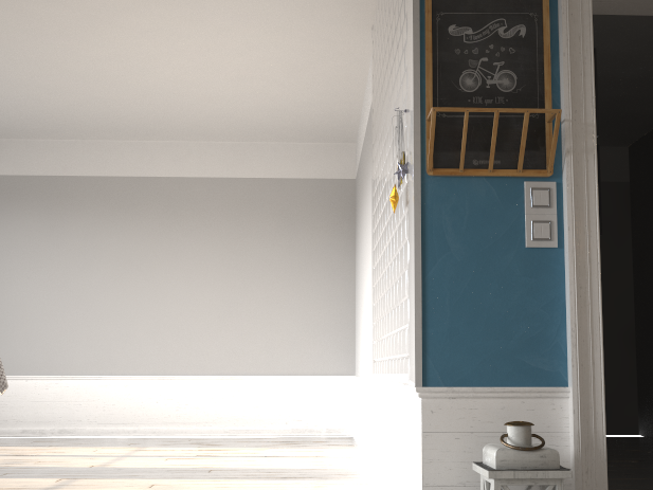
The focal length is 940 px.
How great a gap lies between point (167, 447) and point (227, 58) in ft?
10.9

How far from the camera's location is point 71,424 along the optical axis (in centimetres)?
936

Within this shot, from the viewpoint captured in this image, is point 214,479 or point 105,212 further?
point 105,212

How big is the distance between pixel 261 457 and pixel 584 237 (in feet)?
13.6

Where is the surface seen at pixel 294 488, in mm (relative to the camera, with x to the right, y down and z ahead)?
(-176, 1361, 5246)

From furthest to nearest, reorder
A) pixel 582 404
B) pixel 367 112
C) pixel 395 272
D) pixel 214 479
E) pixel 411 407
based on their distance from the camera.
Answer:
pixel 367 112, pixel 214 479, pixel 395 272, pixel 411 407, pixel 582 404

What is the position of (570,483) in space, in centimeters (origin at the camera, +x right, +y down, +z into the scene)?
(91, 89, 346)

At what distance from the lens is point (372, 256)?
6.76 meters

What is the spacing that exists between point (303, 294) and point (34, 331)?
271 centimetres

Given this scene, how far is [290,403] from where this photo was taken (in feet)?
30.9

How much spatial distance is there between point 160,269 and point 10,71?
9.02 feet

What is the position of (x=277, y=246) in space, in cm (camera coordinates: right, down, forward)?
(-50, 1, 963)

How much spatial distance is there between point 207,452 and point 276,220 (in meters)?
2.89

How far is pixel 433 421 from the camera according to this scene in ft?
11.4

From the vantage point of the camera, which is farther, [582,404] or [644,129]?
[644,129]

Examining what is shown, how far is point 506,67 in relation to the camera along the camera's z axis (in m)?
3.67

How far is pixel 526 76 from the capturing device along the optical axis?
3.66 meters

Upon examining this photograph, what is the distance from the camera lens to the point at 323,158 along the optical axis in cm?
976

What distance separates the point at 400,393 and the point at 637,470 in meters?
2.58

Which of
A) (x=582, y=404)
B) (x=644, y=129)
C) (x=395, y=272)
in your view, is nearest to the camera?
(x=582, y=404)

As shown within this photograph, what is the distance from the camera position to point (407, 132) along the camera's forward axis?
385 cm

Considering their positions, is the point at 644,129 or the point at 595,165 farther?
the point at 644,129

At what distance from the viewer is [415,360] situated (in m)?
3.51
